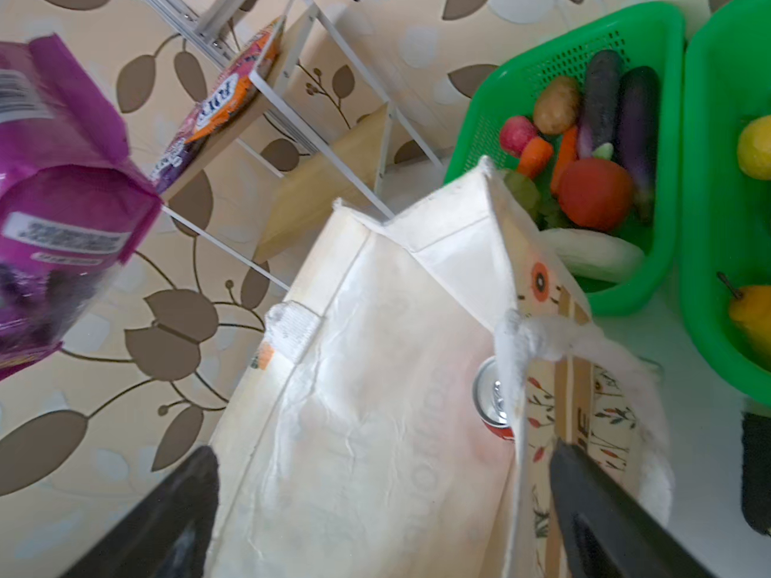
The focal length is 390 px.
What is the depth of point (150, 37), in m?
0.710
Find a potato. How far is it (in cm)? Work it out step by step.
Position in the image: (557, 104)
Endpoints: (550, 136), (565, 76)
Size in pixels = sqrt((565 - 550)^2 + (136 - 76)^2) = 62 px
Physical size: about 7.8 cm
Depth = focal length * physical size / size in pixels = 390 * 7.8 / 62 = 49.1 cm
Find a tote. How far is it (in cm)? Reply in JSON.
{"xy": [381, 503], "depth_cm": 29.0}
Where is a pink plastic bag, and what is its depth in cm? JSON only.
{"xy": [5, 187], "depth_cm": 17.1}
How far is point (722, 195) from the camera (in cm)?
32.6
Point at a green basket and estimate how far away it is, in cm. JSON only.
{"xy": [644, 30], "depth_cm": 46.1}
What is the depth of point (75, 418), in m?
0.607
